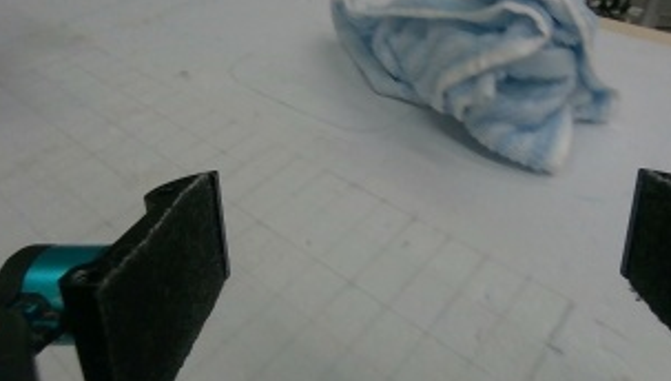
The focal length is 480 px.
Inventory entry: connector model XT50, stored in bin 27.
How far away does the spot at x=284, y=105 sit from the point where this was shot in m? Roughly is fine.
About 0.31 m
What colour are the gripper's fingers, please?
Black, or very dark grey.
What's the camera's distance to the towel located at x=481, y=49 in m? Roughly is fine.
About 0.23 m
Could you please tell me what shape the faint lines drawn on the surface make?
They mostly form a grid of rectangles.
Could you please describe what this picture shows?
A crumpled light blue and white cloth lies on a pale surface marked with faint grid lines, with the dark fingers of a gripper at either side of the view.
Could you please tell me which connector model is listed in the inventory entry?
The connector model listed is XT50.
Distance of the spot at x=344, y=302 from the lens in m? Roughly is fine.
About 0.20 m
